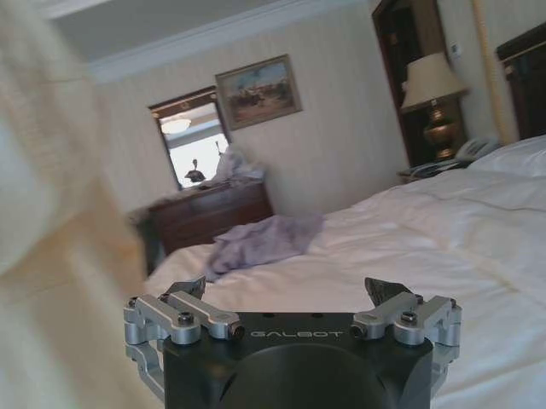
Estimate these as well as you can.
What is the distance between the small grey-blue garment at (x=260, y=241) and the spot at pixel (x=358, y=177), measured point to point? Report lengths in m.
2.71

What is the distance between the spot at pixel (x=510, y=214) and the spot at pixel (x=360, y=236), measured point to point? Report lengths in m.
0.47

What is the distance between the spot at pixel (x=160, y=279) and the spot at pixel (x=416, y=55), measured point to point? Report lengths in m.
3.29

What is the distance between the spot at pixel (x=482, y=125) and the spot at pixel (x=481, y=350), measured point to point? Report lengths in m.
2.27

Of the small grey-blue garment at (x=260, y=241) and the spot at pixel (x=510, y=214), which one is farther from the camera?
small grey-blue garment at (x=260, y=241)

I'd like the distance from the camera to the spot at pixel (x=481, y=350). Report lengths in m.
0.46

